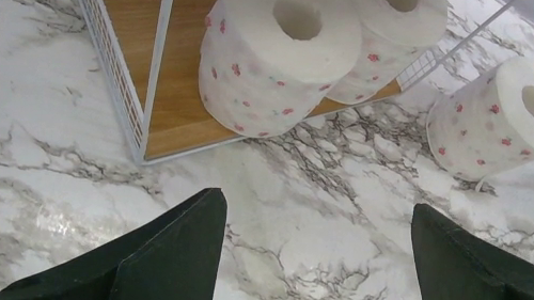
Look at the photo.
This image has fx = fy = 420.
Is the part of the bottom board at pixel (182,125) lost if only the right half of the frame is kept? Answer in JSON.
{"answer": "yes"}
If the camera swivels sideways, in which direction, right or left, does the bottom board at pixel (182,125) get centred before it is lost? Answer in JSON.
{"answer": "left"}
